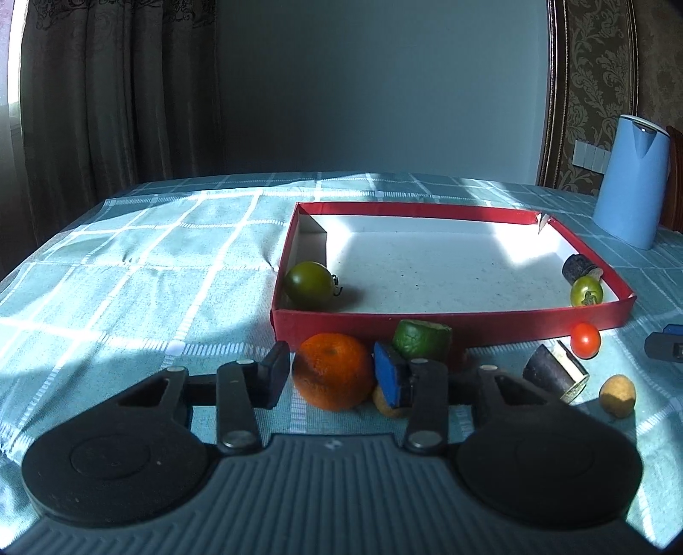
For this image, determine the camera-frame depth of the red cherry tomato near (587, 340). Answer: Approx. 17.4 cm.
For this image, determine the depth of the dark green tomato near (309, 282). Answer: Approx. 21.8 cm.
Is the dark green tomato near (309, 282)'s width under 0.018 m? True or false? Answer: False.
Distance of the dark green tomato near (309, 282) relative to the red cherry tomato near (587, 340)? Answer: Approx. 21.1 cm.
